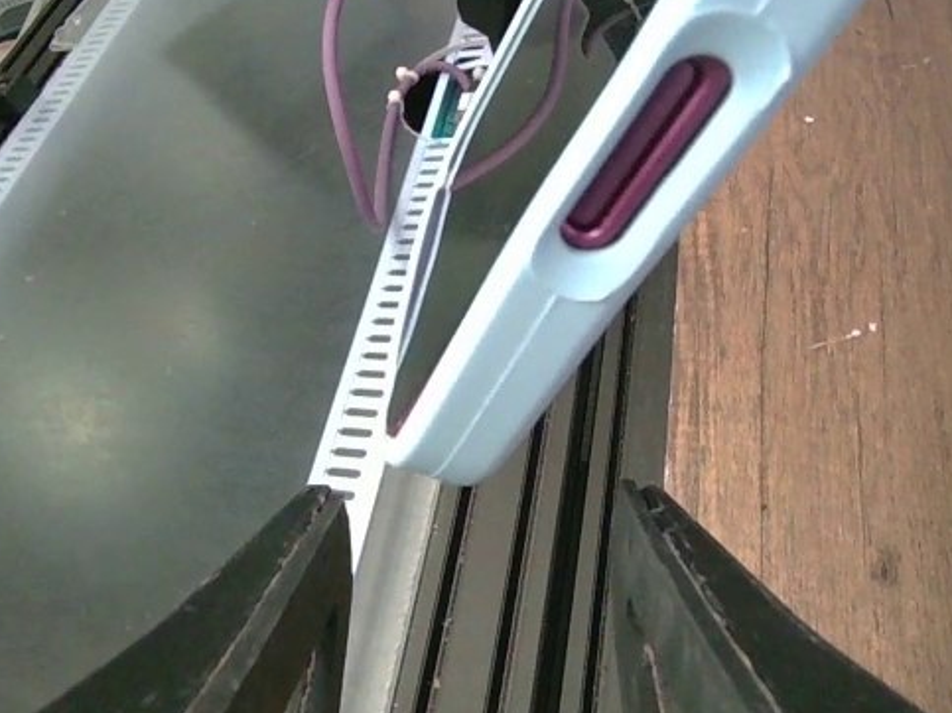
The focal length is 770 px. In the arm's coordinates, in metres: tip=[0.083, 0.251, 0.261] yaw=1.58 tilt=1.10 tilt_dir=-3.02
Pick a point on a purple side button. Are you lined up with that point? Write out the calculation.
Purple side button: pixel (649, 156)
Going straight down, the gripper lands at: (482, 533)
Gap right in the picture ~ 0.023 m
Gap up in the picture ~ 0.011 m
Picture right, in the arm's axes = (cos(yaw), sin(yaw)) = (cos(1.58), sin(1.58)) = (-0.009, 1.000)
Picture up, in the arm's axes = (-sin(yaw), cos(yaw)) = (-1.000, -0.009)
Move = gap right * picture right + gap up * picture up = 0.023 * (-0.009, 1.000) + 0.011 * (-1.000, -0.009) = (-0.011, 0.023) m
New position = tip + move = (0.083, 0.251) + (-0.011, 0.023) = (0.072, 0.274) m
Length of the move = sqrt((-0.011)**2 + 0.023**2) = 0.025 m
Lined up (within 0.02 m)? 0.025 >= 0.02, so no
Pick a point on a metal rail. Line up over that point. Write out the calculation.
Metal rail: pixel (493, 574)
Going straight down, the gripper lands at: (482, 533)
Gap right in the picture ~ -0.048 m
Gap up in the picture ~ 0.063 m, ignoring height (the point only appears below the landing spot because of the viewpoint)
Picture right, in the arm's axes = (cos(yaw), sin(yaw)) = (cos(1.58), sin(1.58)) = (-0.009, 1.000)
Picture up, in the arm's axes = (-sin(yaw), cos(yaw)) = (-1.000, -0.009)
Move = gap right * picture right + gap up * picture up = -0.048 * (-0.009, 1.000) + 0.063 * (-1.000, -0.009) = (-0.063, -0.049) m
New position = tip + move = (0.083, 0.251) + (-0.063, -0.049) = (0.020, 0.202) m
Length of the move = sqrt((-0.063)**2 + (-0.049)**2) = 0.080 m
Lined up before moving (within 0.02 m)? 0.080 >= 0.02, so no
